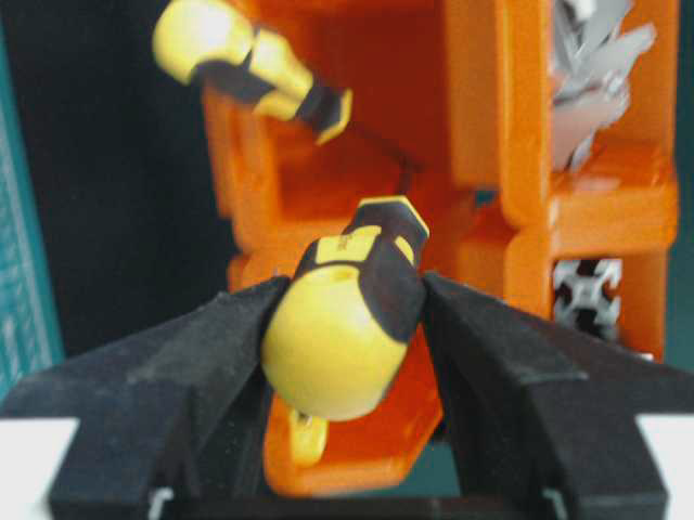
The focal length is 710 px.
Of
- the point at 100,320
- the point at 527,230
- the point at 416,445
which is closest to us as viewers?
the point at 527,230

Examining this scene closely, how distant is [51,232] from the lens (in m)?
0.359

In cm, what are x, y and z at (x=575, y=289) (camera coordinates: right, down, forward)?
(7.7, 0.6, 23.2)

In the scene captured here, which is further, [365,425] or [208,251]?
[208,251]

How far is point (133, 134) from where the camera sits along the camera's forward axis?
0.414 metres

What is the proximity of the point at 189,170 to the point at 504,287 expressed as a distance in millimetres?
287

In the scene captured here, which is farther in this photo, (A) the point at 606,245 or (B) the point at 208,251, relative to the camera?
(B) the point at 208,251

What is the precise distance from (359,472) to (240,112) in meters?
0.152

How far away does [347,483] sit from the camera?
0.289 meters

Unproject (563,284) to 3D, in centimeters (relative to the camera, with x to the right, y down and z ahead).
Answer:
(7.3, 0.5, 23.3)

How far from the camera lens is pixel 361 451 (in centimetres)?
30.2

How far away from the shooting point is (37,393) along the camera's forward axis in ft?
0.266

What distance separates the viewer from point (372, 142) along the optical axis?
0.390 m

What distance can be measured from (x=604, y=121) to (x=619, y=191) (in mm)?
24

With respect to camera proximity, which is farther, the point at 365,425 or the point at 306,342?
the point at 365,425

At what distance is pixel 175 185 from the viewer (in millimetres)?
454

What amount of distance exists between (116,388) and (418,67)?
12.71 inches

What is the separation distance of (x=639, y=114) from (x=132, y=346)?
34.2cm

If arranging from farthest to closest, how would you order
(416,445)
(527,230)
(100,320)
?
(100,320)
(416,445)
(527,230)

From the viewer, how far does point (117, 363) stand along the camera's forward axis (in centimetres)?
8.9

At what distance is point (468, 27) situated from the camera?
9.12 inches

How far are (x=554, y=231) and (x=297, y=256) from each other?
0.093 m

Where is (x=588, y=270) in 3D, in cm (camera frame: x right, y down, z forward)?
(8.1, 0.0, 23.3)
